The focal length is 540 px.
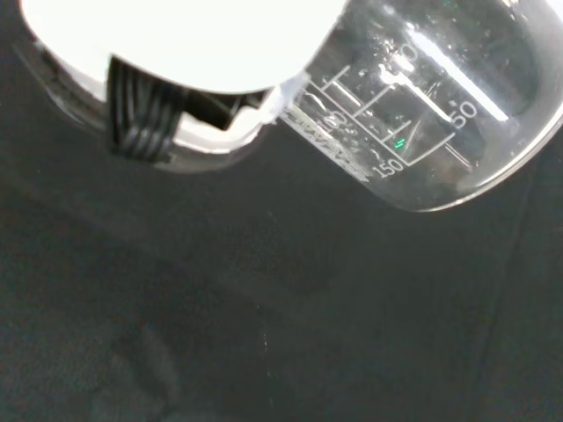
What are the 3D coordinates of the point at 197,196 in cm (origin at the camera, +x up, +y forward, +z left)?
(0.8, 27.7, 4.5)

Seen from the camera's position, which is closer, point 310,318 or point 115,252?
point 115,252

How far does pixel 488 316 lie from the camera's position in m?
0.37

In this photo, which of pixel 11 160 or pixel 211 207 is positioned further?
pixel 211 207

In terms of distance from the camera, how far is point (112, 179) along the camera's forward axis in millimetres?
257

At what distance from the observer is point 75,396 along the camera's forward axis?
0.798 feet

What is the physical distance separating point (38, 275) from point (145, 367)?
0.215ft

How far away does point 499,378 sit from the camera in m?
0.37

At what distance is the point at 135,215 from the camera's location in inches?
10.28

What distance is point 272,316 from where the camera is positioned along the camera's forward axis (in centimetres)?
29.2

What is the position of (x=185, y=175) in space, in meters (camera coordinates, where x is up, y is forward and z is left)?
(0.019, 0.274, 0.050)

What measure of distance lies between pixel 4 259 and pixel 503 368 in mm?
316

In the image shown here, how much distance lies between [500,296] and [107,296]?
263 millimetres

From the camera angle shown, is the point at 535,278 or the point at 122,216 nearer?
the point at 122,216

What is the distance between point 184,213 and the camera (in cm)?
27.3

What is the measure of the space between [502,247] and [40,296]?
29.6 centimetres

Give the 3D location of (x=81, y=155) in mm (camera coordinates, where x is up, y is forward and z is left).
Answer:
(26, 252, 94)

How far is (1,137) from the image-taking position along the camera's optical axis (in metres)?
0.24

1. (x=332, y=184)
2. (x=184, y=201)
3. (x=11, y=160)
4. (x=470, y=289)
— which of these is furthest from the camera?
(x=470, y=289)

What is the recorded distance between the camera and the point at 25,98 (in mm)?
242

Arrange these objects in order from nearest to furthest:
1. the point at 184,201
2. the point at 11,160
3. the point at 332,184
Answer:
1. the point at 11,160
2. the point at 184,201
3. the point at 332,184

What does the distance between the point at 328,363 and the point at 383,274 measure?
6.4cm

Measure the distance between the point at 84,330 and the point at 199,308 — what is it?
0.06 m
